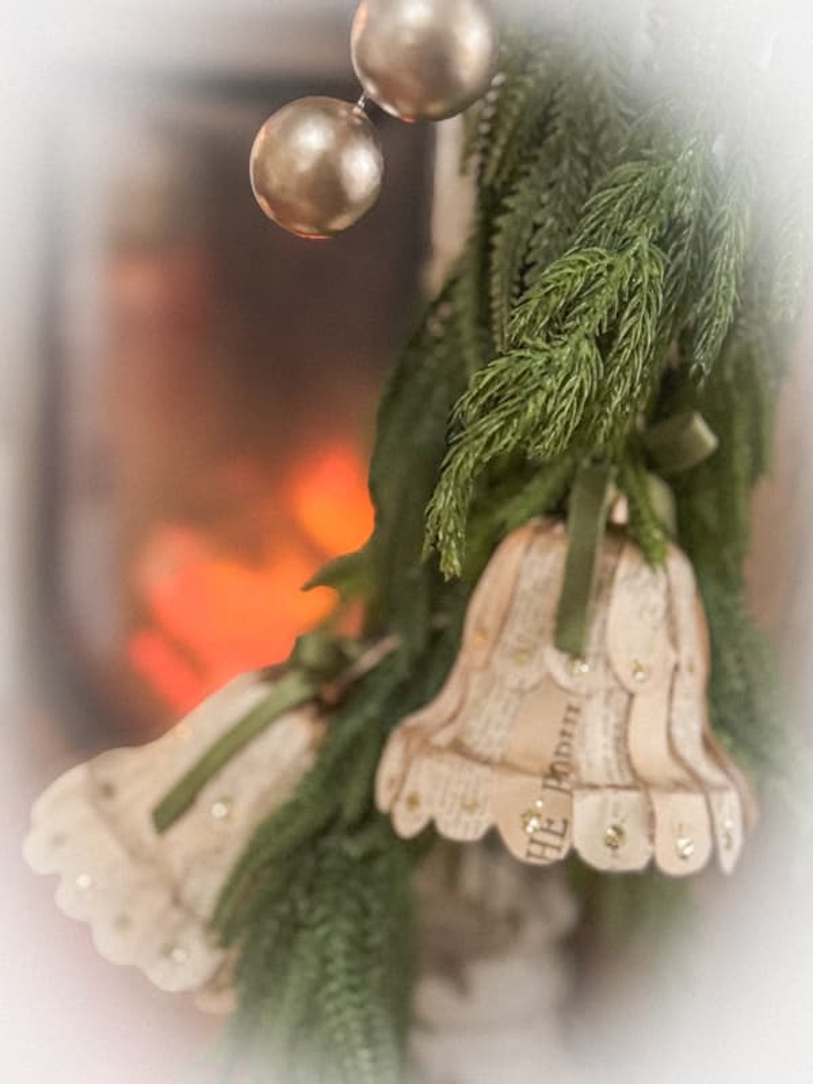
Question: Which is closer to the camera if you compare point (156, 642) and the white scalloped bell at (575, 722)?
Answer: the white scalloped bell at (575, 722)

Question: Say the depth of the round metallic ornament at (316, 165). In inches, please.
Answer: 16.1 inches

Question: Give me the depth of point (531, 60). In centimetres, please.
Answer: 46.0 centimetres

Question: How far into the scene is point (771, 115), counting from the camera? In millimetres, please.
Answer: 426 millimetres

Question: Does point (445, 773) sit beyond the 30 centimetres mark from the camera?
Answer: yep

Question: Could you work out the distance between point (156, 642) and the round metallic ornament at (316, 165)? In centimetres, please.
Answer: 31.4 centimetres

